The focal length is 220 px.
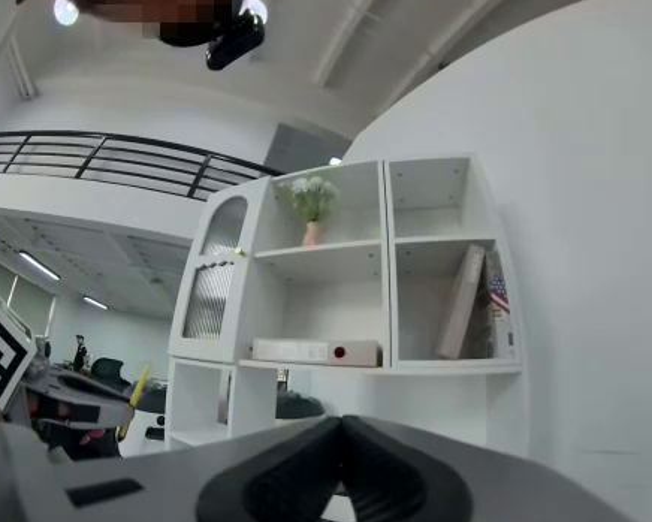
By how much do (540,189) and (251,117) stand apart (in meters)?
4.052

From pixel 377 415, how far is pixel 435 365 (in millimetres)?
807

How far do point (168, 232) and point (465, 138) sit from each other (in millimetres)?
2412

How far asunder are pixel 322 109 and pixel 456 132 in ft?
11.867

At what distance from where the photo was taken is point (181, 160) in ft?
8.149

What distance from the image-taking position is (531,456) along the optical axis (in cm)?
33.0

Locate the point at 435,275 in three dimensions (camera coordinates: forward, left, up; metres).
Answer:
(0.690, -0.360, -0.042)

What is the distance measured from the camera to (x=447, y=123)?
3.687ft

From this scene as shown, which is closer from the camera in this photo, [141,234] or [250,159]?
[141,234]

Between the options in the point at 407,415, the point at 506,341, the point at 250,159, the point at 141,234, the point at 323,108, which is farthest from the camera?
the point at 323,108

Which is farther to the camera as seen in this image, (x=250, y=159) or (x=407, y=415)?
(x=250, y=159)

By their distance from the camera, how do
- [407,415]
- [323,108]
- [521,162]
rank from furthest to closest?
[323,108]
[407,415]
[521,162]

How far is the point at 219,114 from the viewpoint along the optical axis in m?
3.208

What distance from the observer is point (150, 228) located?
1908 millimetres

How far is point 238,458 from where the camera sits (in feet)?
0.189

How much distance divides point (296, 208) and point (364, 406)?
42.46 inches

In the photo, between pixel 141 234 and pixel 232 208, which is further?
pixel 141 234

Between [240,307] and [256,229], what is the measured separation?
25.4 centimetres

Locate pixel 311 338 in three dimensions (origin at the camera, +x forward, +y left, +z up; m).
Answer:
(0.756, 0.052, -0.271)

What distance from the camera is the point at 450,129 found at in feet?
3.562

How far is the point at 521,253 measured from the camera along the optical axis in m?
0.598

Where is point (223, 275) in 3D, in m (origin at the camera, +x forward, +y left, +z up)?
(0.682, 0.321, -0.040)

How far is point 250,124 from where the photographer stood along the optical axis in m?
3.366
